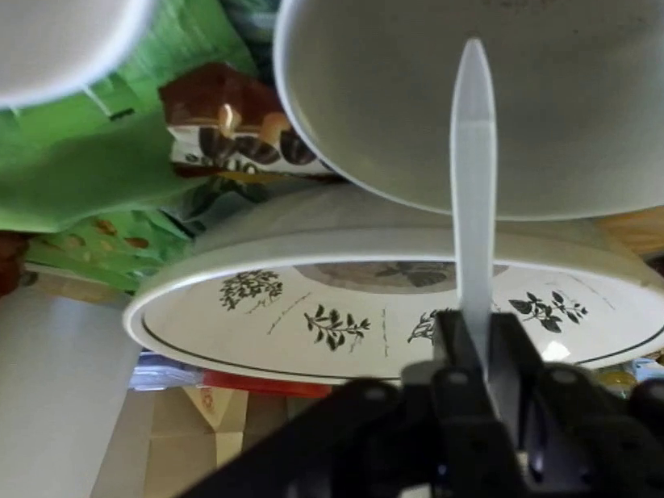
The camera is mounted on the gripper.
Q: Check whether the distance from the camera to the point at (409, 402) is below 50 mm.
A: No.
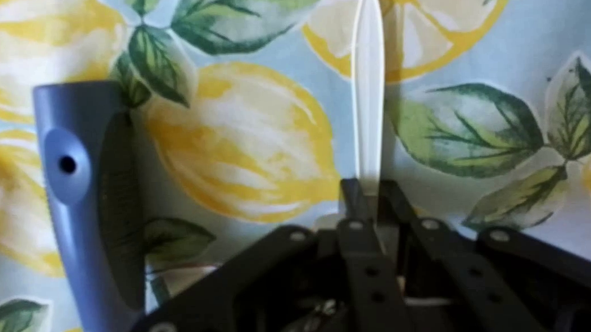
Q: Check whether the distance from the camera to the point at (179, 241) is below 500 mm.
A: Yes.
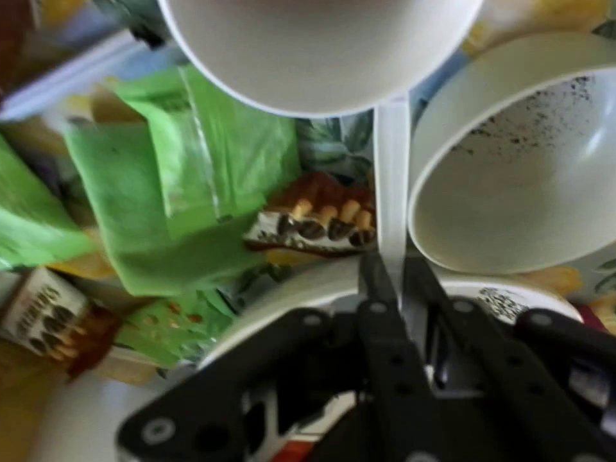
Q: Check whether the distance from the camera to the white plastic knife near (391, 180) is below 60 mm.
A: No.
